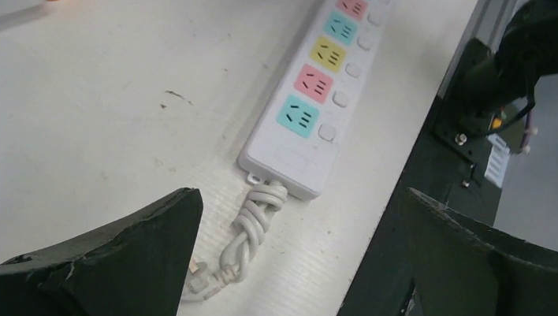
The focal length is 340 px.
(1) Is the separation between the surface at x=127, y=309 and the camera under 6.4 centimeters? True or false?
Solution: false
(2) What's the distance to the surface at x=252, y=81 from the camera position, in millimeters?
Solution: 354 millimeters
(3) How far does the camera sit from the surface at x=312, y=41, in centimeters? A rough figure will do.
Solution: 36 centimeters
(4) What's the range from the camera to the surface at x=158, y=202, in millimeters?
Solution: 127 millimeters
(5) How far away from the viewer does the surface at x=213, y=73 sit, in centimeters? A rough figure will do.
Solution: 35 centimeters
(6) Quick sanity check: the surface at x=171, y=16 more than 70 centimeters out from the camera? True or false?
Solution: false
